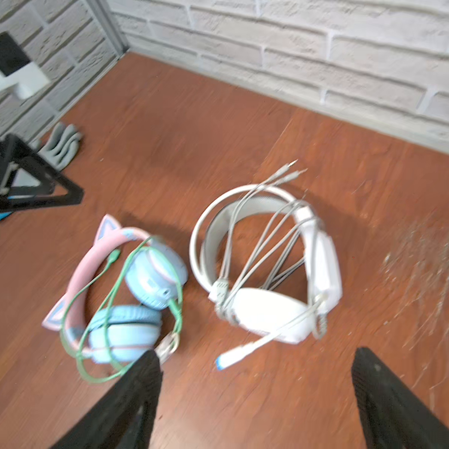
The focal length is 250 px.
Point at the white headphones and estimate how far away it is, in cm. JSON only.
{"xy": [266, 312], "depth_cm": 26.4}
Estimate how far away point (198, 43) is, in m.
0.58
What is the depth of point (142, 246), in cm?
34.2
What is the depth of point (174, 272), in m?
0.33
